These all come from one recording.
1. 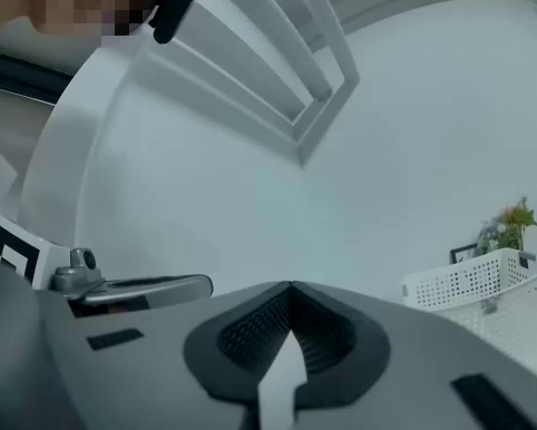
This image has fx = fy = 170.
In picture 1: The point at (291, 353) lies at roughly 20.8 inches from the camera.
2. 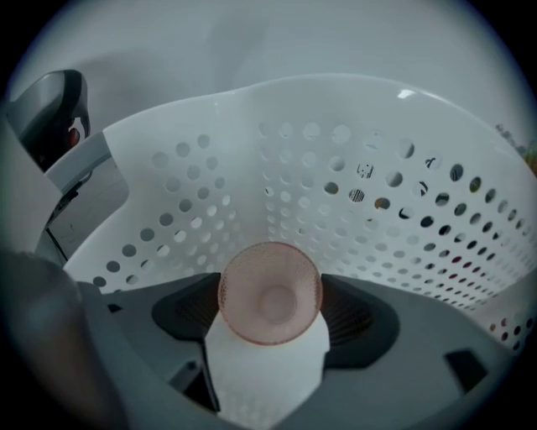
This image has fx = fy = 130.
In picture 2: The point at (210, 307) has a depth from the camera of 2.8 inches.
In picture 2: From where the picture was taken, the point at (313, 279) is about 3.2 inches away.
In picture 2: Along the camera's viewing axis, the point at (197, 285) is 2.5 inches out.
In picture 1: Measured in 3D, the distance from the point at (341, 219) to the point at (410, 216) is 13.6 inches.
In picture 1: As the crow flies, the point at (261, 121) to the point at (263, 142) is 5.7 inches.
